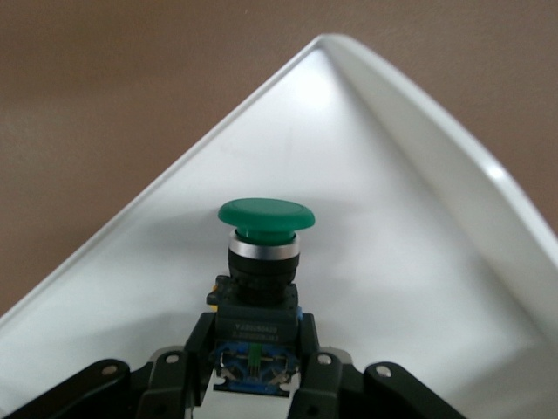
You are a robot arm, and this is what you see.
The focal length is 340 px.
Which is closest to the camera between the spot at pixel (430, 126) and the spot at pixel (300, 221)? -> The nearer one is the spot at pixel (300, 221).
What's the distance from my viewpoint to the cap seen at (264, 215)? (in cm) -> Somewhere near 14.0 centimeters.
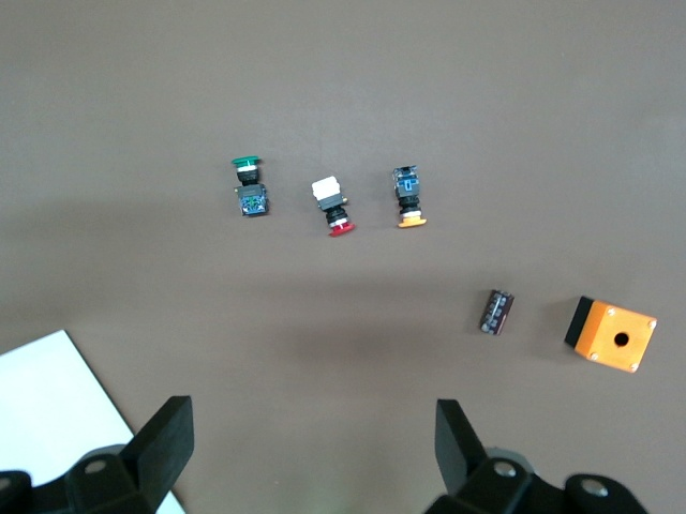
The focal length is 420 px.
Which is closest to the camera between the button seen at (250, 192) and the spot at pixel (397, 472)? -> The nearer one is the button seen at (250, 192).
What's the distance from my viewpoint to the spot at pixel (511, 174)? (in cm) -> Somewhere near 58.9 centimeters.
